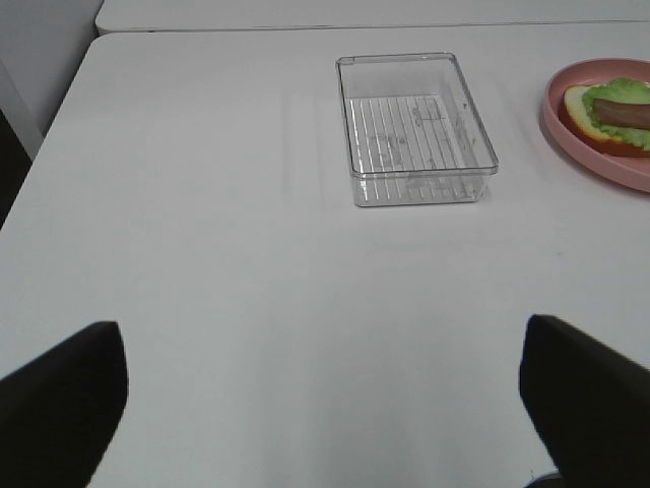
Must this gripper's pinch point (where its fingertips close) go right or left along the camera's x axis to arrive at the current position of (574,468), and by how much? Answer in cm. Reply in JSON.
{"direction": "right", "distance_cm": 5.0}

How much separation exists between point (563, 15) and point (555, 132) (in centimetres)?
28.7

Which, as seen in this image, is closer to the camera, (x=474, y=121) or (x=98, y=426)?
(x=98, y=426)

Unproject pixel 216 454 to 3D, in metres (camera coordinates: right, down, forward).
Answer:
(-0.070, 0.155, 0.335)

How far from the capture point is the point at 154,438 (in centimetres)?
34.2

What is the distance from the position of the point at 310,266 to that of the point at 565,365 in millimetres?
339

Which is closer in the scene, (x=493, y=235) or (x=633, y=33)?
(x=493, y=235)

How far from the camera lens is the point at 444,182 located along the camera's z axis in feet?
1.521

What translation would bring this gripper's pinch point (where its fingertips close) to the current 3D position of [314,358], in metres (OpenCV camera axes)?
(-0.006, 0.072, 0.259)

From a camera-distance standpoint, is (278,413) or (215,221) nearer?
(278,413)

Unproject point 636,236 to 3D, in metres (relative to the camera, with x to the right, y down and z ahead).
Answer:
(0.285, 0.013, 0.460)

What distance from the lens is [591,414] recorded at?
0.311ft

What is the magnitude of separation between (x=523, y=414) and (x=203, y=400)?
22.5 centimetres

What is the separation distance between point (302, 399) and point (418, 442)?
0.085 m

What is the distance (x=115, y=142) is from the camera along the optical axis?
54.1 cm

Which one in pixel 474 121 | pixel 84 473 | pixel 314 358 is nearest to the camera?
pixel 84 473

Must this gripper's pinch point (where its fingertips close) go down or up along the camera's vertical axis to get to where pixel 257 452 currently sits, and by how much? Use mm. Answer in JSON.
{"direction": "down", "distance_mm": 122}

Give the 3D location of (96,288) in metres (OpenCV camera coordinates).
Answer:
(-0.188, 0.056, 0.421)

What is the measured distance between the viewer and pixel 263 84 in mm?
611

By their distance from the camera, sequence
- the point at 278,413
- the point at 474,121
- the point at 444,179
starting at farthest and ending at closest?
1. the point at 474,121
2. the point at 444,179
3. the point at 278,413

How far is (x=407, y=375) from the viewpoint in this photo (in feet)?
1.219

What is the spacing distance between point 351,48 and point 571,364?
24.41 inches

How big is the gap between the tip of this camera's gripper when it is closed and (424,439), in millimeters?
259

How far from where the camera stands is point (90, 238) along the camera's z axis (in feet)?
1.496

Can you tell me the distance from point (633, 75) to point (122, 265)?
0.595m

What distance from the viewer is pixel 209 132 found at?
552mm

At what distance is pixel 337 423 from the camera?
349mm
